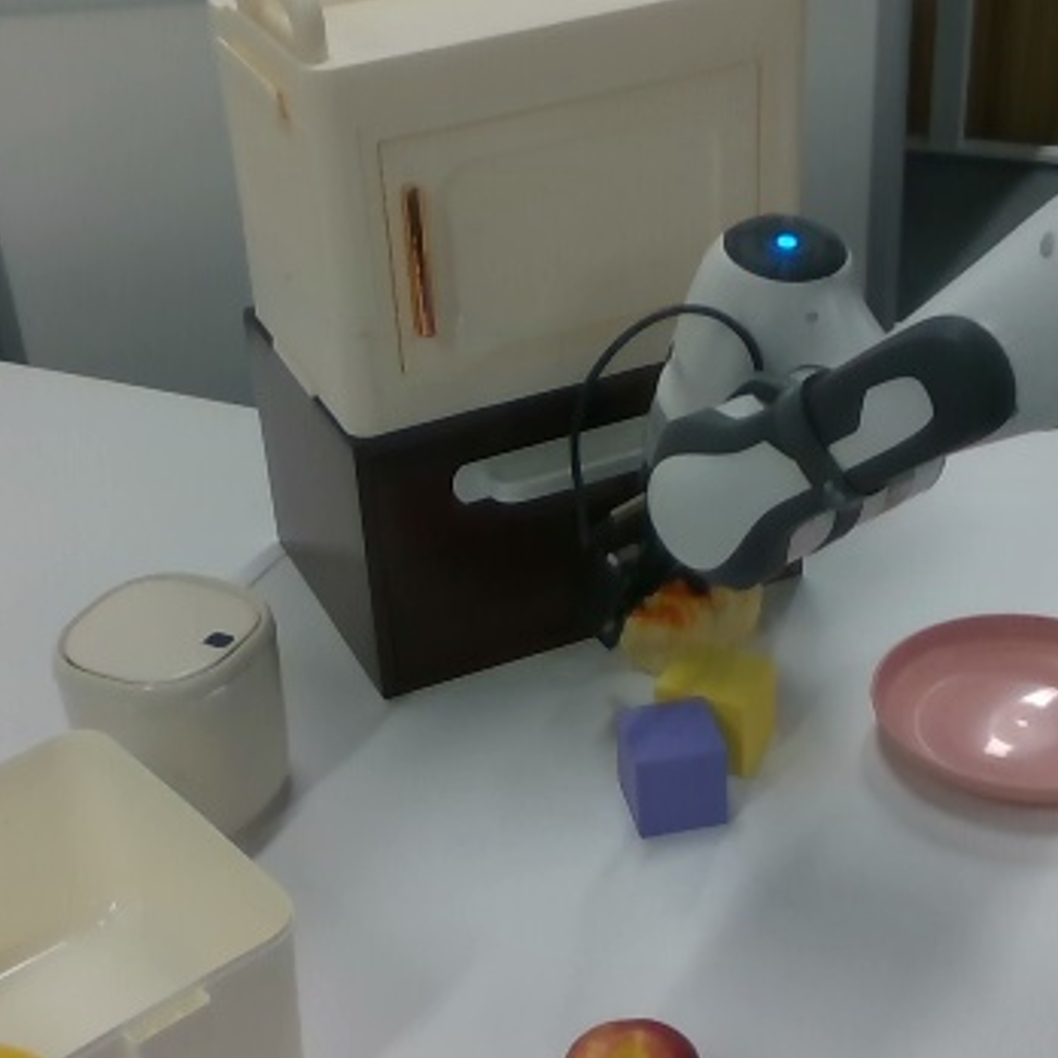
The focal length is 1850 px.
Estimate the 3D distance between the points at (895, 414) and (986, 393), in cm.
4.9
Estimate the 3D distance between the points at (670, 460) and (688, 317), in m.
0.114
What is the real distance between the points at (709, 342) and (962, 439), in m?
0.228
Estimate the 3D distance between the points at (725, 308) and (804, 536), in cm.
14.4
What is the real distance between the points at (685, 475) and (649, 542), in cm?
22.1
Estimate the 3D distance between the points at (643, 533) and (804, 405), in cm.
30.1
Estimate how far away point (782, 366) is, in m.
1.053
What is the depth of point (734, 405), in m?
1.013
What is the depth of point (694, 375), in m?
1.084
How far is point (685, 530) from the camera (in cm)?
100.2
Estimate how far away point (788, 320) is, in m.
1.028
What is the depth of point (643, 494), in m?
1.200
